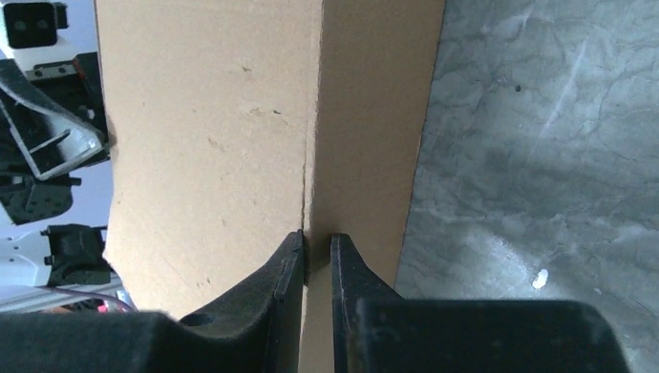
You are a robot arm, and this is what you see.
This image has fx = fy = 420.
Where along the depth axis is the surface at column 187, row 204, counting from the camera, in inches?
9.7 in.
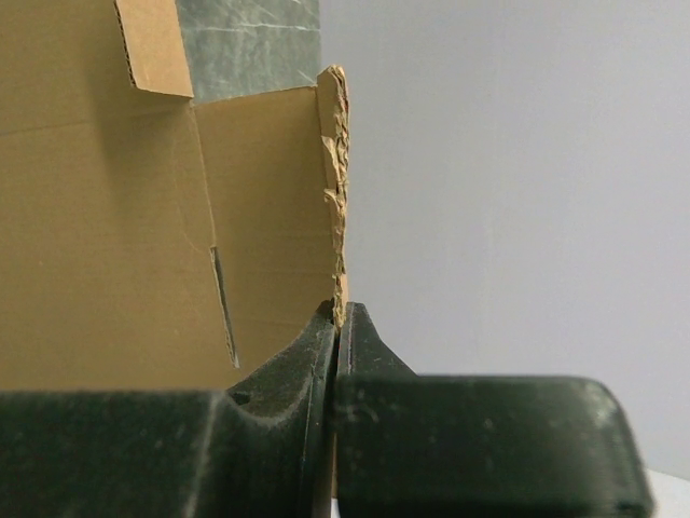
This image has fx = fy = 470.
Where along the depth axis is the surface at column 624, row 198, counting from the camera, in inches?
22.8 in.
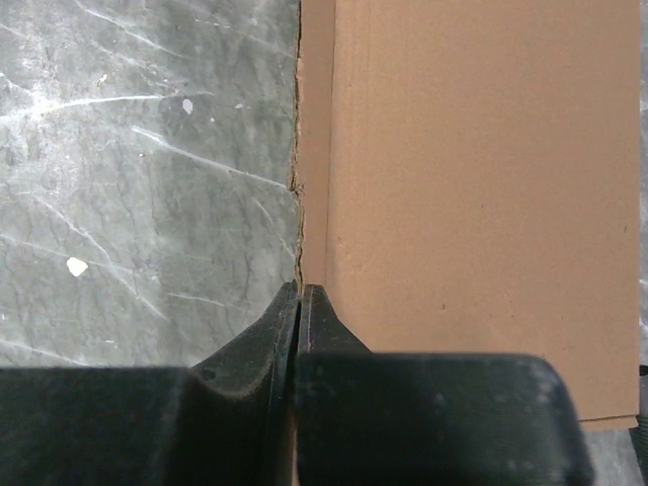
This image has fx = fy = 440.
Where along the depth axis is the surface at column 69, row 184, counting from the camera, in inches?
9.2 in.
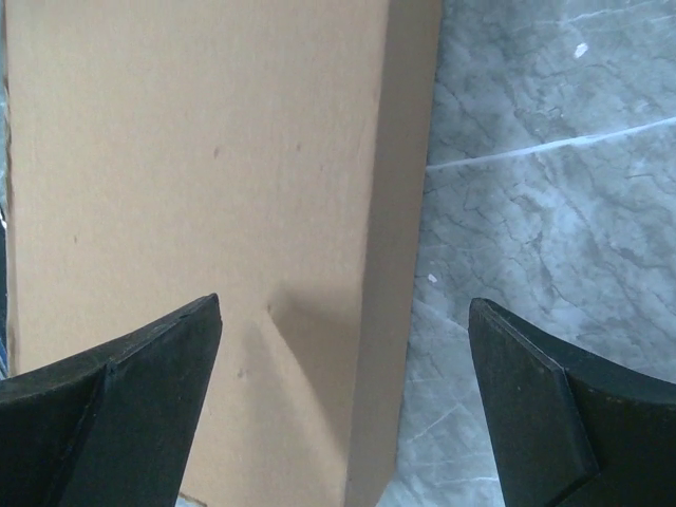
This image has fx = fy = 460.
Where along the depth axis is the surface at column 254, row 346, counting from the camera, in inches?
6.8 in.
